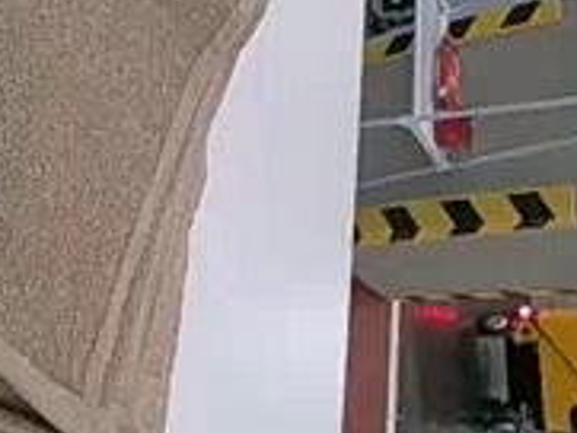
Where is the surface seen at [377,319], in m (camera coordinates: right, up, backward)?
(0.364, -0.441, -2.951)

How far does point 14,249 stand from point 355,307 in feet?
8.467

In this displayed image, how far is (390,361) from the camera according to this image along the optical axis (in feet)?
9.981

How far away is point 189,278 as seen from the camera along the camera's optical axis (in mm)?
316

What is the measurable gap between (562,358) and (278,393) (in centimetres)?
430.7

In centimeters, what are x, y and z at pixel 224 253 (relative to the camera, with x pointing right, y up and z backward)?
(-3.3, -1.9, -34.6)

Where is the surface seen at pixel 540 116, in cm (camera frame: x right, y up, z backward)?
(71.1, 28.1, -211.5)

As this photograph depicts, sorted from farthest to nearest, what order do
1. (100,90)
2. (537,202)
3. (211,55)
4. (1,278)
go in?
(537,202)
(211,55)
(100,90)
(1,278)

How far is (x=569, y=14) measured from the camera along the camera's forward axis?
2207 millimetres

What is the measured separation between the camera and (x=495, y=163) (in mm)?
2124

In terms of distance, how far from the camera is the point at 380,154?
228.0cm

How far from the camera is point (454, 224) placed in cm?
216.2

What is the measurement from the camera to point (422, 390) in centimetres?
349.2

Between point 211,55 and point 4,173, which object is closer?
point 4,173

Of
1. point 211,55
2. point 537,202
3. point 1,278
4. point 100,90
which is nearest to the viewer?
point 1,278

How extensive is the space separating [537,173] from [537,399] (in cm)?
279.0

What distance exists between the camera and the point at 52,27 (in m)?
0.245

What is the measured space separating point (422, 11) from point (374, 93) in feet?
1.396

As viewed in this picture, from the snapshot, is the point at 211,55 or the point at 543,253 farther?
the point at 543,253

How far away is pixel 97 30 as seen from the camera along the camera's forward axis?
0.265 metres

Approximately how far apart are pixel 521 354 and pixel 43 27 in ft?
15.117

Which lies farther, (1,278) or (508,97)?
(508,97)

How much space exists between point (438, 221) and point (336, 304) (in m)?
1.777
